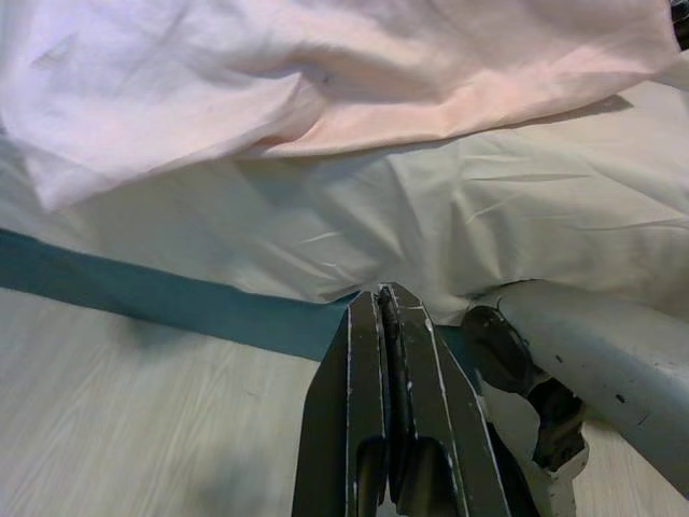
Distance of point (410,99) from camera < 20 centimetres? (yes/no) no
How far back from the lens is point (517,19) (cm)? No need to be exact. ~32 centimetres
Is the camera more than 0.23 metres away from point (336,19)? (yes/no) yes
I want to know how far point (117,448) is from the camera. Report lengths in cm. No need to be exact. ~58 centimetres
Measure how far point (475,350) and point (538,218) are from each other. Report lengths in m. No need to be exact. ~0.15 metres
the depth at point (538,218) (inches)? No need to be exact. ~14 inches
